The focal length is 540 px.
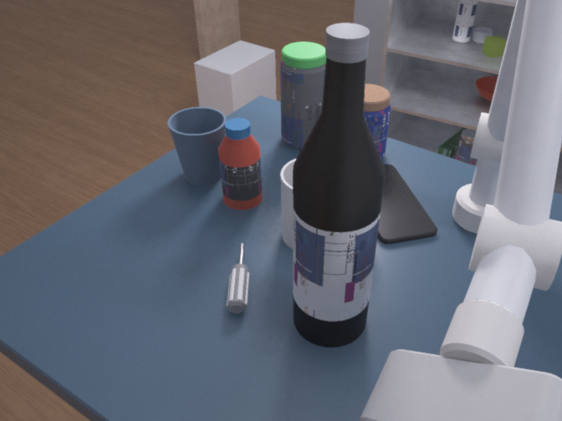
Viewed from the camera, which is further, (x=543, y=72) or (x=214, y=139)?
(x=214, y=139)

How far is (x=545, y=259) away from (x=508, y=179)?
6.4 centimetres

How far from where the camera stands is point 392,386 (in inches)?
13.86

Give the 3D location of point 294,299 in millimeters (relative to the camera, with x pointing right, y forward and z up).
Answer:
(13, 524, -87)

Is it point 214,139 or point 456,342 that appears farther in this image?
point 214,139

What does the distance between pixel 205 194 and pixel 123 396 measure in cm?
30.3

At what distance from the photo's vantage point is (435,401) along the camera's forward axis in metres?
0.327

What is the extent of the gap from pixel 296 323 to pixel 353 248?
132 millimetres

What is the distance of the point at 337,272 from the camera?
1.515ft

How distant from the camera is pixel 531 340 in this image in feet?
1.730

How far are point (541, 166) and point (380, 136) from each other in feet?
1.229

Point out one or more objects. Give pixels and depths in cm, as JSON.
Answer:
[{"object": "screwdriver", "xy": [238, 286], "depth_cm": 56.7}, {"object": "jar", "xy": [301, 90], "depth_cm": 74.3}, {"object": "cup", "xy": [198, 146], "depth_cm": 69.1}, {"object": "bottle", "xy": [240, 166], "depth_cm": 65.6}]

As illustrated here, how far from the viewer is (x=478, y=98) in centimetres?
172.9

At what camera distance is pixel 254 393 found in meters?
0.490

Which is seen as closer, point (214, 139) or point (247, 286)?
point (247, 286)

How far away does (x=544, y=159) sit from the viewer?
38.2cm

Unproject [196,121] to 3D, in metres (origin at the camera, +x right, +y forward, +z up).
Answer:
(-0.114, 0.744, 0.122)

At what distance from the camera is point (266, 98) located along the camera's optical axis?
3.080ft
